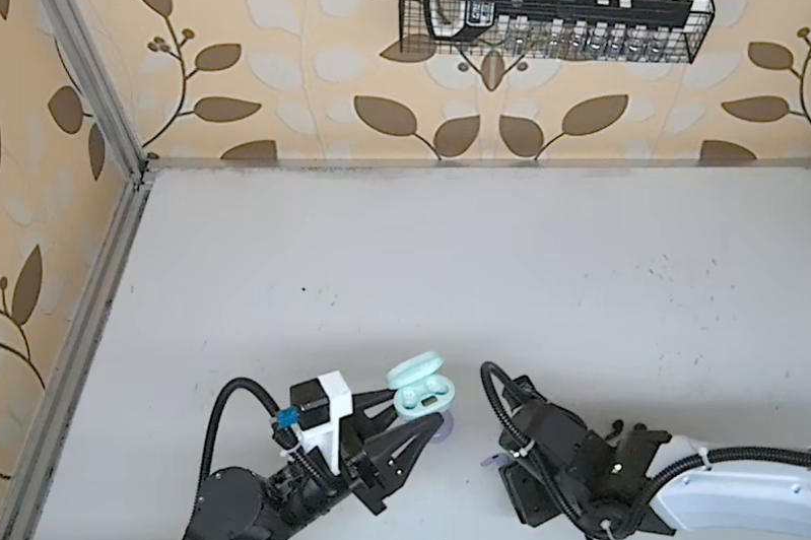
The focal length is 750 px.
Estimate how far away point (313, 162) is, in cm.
125.1
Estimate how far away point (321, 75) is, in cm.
113.3
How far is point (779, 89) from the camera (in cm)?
114.1
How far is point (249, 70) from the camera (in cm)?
112.2
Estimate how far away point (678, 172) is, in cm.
121.9
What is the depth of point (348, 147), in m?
1.24
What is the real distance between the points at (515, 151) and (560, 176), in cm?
8.8
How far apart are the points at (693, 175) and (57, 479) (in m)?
1.02
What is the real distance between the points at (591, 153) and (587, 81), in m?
0.14
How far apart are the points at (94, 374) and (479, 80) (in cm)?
68.6
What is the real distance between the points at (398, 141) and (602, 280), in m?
0.41
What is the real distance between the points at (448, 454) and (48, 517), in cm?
47.8
